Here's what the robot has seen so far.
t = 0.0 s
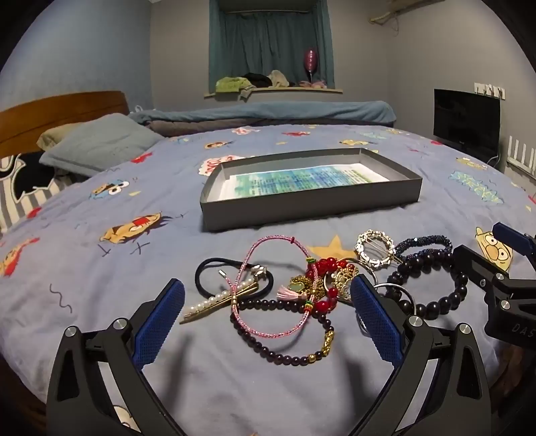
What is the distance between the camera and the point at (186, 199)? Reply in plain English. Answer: Estimated at 315 mm.
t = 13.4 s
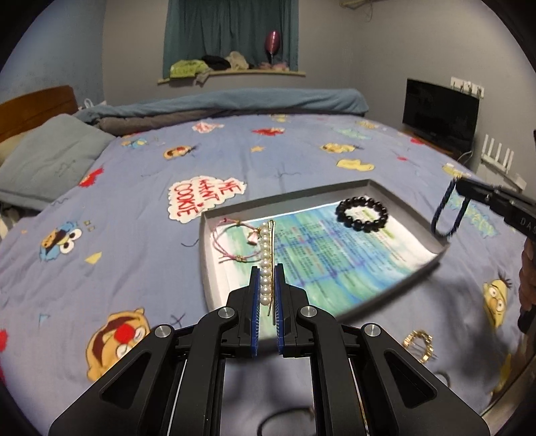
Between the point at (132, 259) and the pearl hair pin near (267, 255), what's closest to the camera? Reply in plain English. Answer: The pearl hair pin near (267, 255) is closer to the camera.
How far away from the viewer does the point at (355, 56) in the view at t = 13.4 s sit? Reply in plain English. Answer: Roughly 1747 mm.
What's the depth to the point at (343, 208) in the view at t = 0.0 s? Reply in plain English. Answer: That's 230 mm.
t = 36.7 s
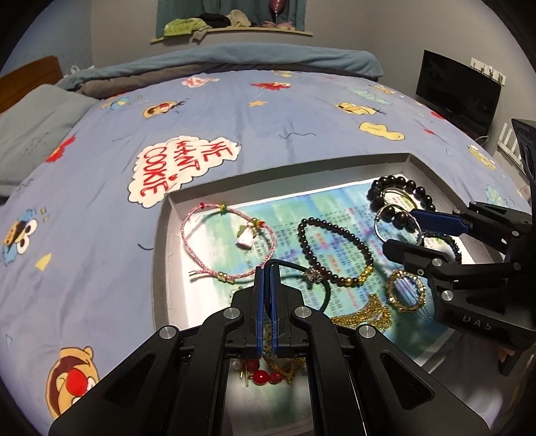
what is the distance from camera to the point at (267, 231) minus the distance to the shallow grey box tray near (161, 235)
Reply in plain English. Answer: Looks like 37 mm.
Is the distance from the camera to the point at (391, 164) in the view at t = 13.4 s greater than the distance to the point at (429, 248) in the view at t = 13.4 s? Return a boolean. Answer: true
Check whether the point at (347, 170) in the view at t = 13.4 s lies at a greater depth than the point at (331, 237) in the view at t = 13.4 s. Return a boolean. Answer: true
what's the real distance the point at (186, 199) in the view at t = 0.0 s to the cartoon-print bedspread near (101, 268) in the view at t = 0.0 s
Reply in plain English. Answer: I'd say 181 mm.
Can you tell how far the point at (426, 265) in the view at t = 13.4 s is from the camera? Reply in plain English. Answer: Depth: 178 mm.
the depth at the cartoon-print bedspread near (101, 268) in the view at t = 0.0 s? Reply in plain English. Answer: Its depth is about 160 mm.
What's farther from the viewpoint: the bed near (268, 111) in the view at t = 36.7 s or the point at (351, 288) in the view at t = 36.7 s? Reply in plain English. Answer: That would be the bed near (268, 111) in the view at t = 36.7 s.
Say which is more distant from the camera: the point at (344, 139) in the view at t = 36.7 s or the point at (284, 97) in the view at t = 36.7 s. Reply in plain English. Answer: The point at (284, 97) in the view at t = 36.7 s, by depth.
